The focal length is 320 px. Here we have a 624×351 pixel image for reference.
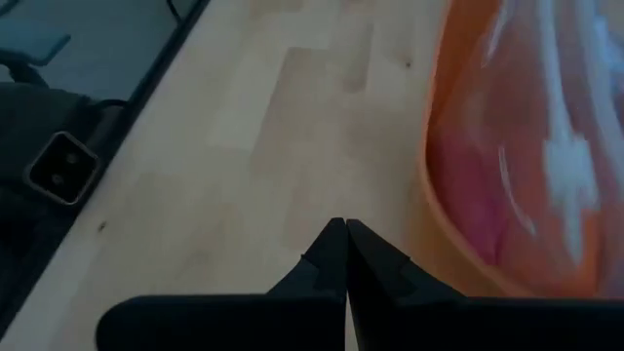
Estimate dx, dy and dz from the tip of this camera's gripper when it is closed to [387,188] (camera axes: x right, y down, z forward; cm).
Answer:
(4.5, -0.9, 13.2)

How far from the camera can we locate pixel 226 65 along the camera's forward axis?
0.327 m

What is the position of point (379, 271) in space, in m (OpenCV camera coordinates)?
(0.014, 0.020, 0.068)

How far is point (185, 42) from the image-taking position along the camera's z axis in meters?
0.352

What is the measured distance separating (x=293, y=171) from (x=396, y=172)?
0.266 ft

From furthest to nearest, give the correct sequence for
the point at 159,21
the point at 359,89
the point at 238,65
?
the point at 159,21, the point at 238,65, the point at 359,89

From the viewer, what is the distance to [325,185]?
0.246 metres

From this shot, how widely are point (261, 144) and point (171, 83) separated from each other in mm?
130

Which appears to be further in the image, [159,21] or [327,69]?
[159,21]

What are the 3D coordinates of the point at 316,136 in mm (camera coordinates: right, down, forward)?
(2, -35, 272)

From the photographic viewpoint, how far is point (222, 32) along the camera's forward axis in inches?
14.06

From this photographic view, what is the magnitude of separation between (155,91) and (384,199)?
247mm

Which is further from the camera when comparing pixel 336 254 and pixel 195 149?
pixel 195 149

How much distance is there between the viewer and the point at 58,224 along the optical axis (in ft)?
0.772

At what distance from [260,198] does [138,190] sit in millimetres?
101

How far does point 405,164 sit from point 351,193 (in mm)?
51

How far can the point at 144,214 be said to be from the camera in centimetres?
24.1

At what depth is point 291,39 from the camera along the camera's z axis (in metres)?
0.343

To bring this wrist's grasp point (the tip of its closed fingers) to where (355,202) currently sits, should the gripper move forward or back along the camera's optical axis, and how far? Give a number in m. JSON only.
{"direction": "forward", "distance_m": 0.128}

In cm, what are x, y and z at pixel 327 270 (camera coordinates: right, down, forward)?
(0.3, 2.0, 6.8)

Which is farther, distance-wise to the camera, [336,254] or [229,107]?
[229,107]

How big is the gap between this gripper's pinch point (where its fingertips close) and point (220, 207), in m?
0.155

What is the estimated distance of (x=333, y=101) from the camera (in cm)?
29.1

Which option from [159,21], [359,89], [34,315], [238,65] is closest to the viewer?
[34,315]

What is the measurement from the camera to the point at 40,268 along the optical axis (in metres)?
0.220

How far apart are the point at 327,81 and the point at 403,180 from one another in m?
0.127

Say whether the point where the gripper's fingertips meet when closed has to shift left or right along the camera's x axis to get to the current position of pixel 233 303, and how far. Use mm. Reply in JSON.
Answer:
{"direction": "left", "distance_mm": 19}
